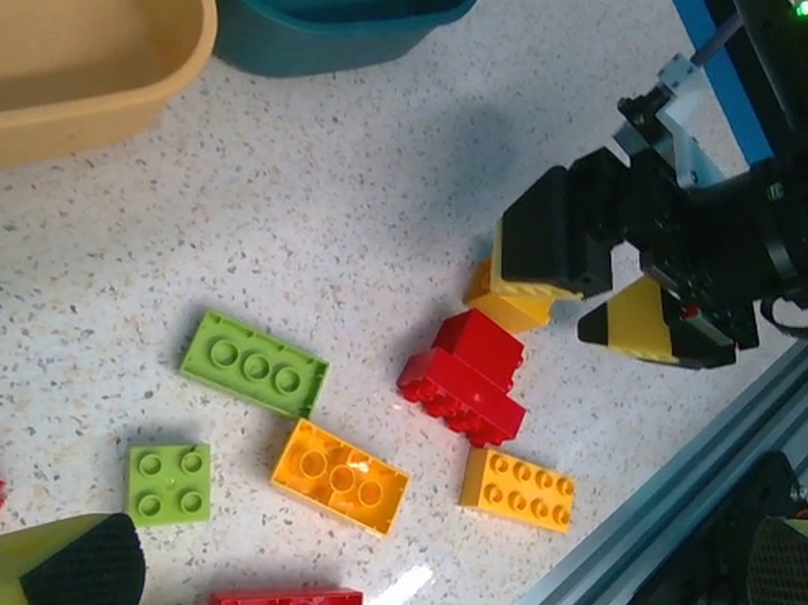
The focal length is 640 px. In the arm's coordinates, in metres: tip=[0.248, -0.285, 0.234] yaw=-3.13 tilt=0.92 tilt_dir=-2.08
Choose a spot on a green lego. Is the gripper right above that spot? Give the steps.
Green lego: pixel (233, 358)
Spot straight below the gripper: (174, 520)
Error right in the image ≈ 0.020 m
Error up in the image ≈ 0.072 m
Image right, in the arm's axes = (cos(yaw), sin(yaw)) = (cos(-3.13), sin(-3.13)) = (-1.000, -0.012)
Image up, in the arm's axes = (-sin(yaw), cos(yaw)) = (0.012, -1.000)
Move = error right × image right + error up × image up = 0.020 × (-1.000, -0.012) + 0.072 × (0.012, -1.000) = (-0.019, -0.072) m
Goal = tip + move = (0.248, -0.285) + (-0.019, -0.072) = (0.229, -0.357) m
Length of the move = √((-0.019)² + (-0.072)²) = 0.074 m
Lined up (within 0.02 m)? 0.074 ≥ 0.02, so no
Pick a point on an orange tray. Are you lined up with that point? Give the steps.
Orange tray: pixel (59, 30)
Spot straight below the gripper: (174, 520)
Error right in the image ≈ -0.074 m
Error up in the image ≈ 0.216 m
Image right, in the arm's axes = (cos(yaw), sin(yaw)) = (cos(-3.13), sin(-3.13)) = (-1.000, -0.012)
Image up, in the arm's axes = (-sin(yaw), cos(yaw)) = (0.012, -1.000)
Move = error right × image right + error up × image up = -0.074 × (-1.000, -0.012) + 0.216 × (0.012, -1.000) = (0.077, -0.215) m
Goal = tip + move = (0.248, -0.285) + (0.077, -0.215) = (0.325, -0.500) m
Length of the move = √(0.077² + (-0.215)²) = 0.228 m
Lined up (within 0.02 m)? 0.228 ≥ 0.02, so no
